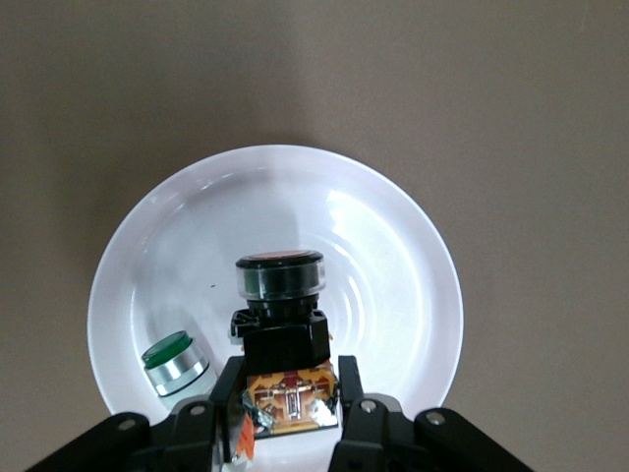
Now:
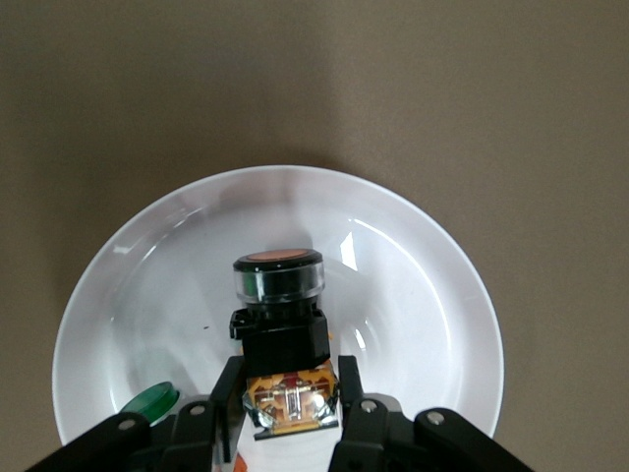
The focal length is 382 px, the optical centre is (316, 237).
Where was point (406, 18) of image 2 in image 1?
[376, 19]
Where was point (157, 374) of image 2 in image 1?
[173, 324]
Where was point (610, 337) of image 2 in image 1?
[557, 289]
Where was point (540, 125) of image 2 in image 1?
[492, 108]
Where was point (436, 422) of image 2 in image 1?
on the gripper
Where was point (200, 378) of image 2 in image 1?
[209, 331]
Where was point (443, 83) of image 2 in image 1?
[409, 74]
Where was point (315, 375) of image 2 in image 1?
moved
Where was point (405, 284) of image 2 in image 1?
[380, 246]
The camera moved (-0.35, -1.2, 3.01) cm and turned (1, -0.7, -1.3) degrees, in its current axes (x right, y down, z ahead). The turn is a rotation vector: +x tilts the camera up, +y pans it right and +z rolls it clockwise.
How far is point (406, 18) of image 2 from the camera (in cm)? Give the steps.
In image 1: (376, 19)
Lens distortion: small
Corrected for the turn = (376, 19) rotated by (-1, 0.7, 1.3) degrees = (385, 29)
Parallax in x = 385 - 406 = -21 px
Pixels from centre = 385 - 316 = 69 px
Depth = (focal length * move right - pixels from centre * move ahead) / parallax = (382 * (-0.35) - 69 * 3.01) / (-21) = (-133.7 - 207.69) / (-21) = -341.39 / (-21) = 16.3 cm
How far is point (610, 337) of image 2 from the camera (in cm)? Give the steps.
In image 1: (557, 289)
Lens distortion: small
Corrected for the turn = (557, 289) rotated by (-1, 0.7, 1.3) degrees = (563, 302)
Parallax in x = 563 - 610 = -47 px
Pixels from centre = 563 - 316 = 247 px
Depth = (focal length * move right - pixels from centre * move ahead) / parallax = (382 * (-0.35) - 247 * 3.01) / (-47) = (-133.7 - 743.47) / (-47) = -877.17 / (-47) = 18.7 cm
